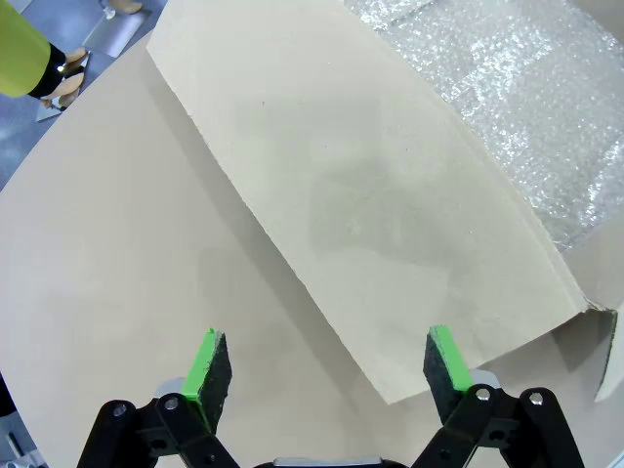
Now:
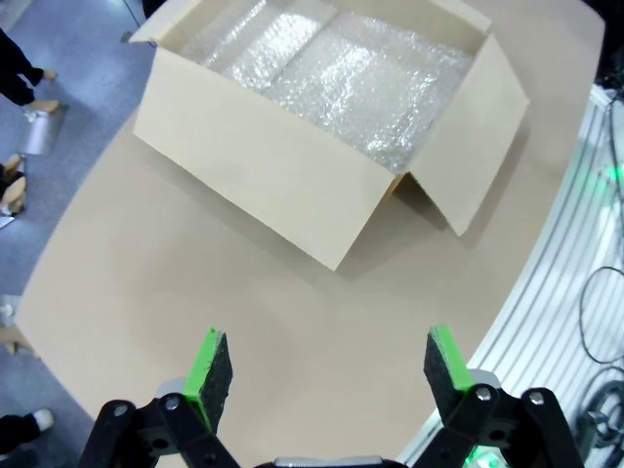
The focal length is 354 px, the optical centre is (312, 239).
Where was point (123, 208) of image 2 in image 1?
[101, 157]
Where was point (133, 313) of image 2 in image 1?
[74, 314]
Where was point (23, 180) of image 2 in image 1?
[82, 76]
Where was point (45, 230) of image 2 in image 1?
hidden
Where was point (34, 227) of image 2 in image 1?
hidden
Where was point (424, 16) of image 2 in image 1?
out of view
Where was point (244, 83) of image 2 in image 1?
[342, 12]
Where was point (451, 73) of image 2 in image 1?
out of view
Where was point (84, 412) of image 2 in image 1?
hidden
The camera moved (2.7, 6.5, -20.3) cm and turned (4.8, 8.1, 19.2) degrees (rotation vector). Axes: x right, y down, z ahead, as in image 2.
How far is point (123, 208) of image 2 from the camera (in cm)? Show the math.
Same point in image 1: (101, 157)
Lens distortion: too large to triangulate
Estimated depth ≈ 45.6 cm
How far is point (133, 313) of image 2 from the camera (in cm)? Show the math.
Same point in image 1: (74, 314)
Lens distortion: too large to triangulate
Estimated depth ≈ 43.4 cm
